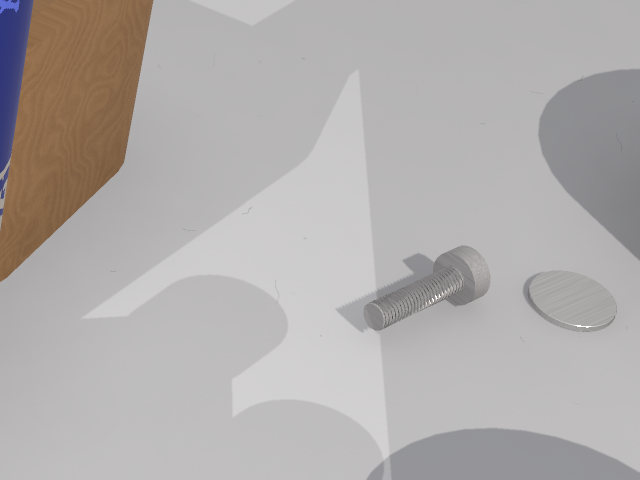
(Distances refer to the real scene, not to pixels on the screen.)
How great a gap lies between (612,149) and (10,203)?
215 mm

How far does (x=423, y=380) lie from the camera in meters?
0.572

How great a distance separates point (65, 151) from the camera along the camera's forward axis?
575mm

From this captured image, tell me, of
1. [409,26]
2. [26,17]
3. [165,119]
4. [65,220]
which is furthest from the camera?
[409,26]

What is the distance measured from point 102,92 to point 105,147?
24mm

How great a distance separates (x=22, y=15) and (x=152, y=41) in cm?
21.1

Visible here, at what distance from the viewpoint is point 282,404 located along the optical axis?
0.553 meters

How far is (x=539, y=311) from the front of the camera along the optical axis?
0.606 meters

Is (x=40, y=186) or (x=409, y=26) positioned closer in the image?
(x=40, y=186)

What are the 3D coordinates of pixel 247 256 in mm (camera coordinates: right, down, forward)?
(-20, 5, 601)

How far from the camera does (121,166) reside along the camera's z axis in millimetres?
623

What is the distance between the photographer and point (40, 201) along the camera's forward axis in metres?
0.573

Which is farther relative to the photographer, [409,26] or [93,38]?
[409,26]

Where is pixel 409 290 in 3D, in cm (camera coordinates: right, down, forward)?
(2.4, 1.3, 58.4)

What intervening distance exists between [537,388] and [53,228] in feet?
0.447

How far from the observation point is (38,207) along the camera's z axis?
573mm

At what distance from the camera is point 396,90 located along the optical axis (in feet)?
2.256
